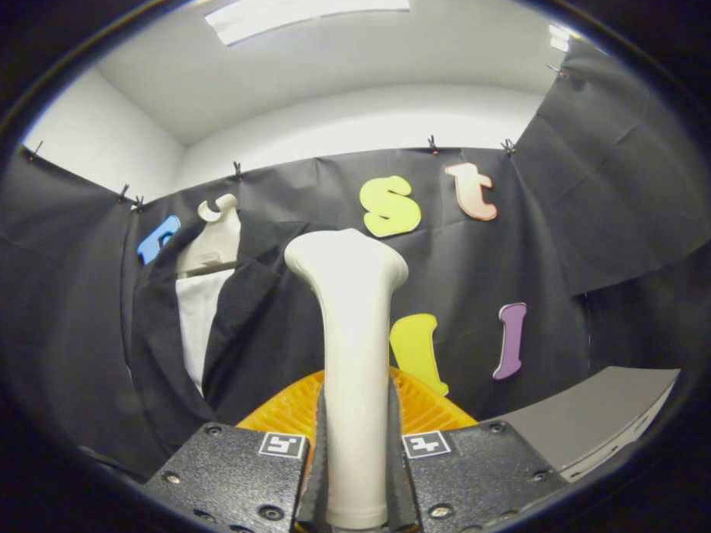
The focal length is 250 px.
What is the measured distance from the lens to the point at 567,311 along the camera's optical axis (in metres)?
0.649

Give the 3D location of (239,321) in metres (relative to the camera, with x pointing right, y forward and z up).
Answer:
(-0.134, 0.259, -0.072)

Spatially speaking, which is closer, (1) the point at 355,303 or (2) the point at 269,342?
(1) the point at 355,303

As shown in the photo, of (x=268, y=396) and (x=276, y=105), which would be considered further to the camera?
(x=276, y=105)

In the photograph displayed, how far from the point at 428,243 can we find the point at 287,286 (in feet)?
1.937

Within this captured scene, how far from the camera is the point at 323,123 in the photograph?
4.085 ft

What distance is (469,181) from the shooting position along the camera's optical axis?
831 millimetres

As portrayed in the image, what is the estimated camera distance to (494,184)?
0.832 meters

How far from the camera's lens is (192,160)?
4.703 feet

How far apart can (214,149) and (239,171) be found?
33.68 inches

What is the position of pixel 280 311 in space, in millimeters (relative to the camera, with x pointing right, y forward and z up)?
(-88, 278, -60)

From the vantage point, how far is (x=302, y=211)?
0.843 metres

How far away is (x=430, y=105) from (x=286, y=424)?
1.664m

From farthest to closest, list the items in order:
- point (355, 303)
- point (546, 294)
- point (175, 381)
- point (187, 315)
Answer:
point (546, 294), point (187, 315), point (175, 381), point (355, 303)

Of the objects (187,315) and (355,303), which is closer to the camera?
(355,303)

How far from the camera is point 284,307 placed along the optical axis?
281mm

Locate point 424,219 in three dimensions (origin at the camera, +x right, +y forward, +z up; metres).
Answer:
(0.233, 0.803, 0.184)

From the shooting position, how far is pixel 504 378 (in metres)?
0.649

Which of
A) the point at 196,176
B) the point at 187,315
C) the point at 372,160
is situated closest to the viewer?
the point at 187,315

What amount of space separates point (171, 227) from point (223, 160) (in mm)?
847

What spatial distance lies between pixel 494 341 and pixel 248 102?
224.1 centimetres

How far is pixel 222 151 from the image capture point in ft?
4.525

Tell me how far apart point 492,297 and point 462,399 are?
0.393 meters
